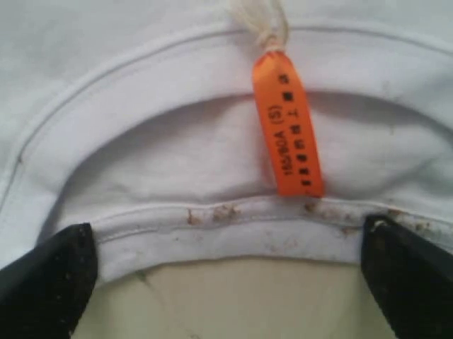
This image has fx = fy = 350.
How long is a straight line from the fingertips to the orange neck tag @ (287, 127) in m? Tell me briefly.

Around 0.050 m to the orange neck tag @ (287, 127).

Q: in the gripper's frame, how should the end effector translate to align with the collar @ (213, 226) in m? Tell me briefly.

Correction is 0.005 m to the left and 0.010 m up.

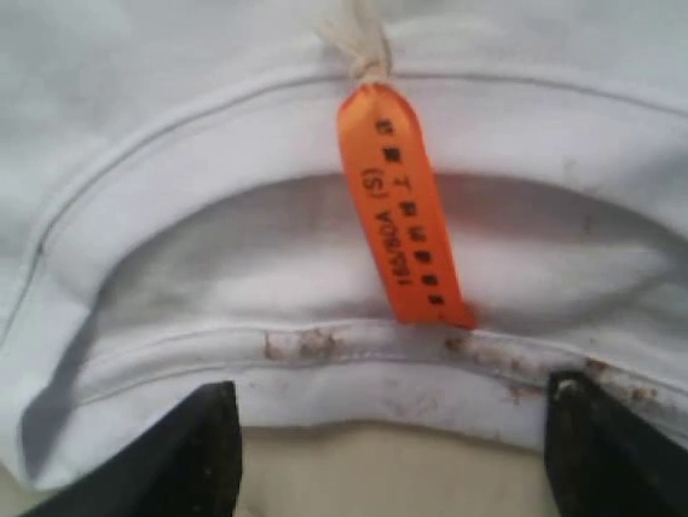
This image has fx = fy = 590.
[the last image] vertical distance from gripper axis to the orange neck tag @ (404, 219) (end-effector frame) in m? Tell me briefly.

Estimate: 0.042 m up.

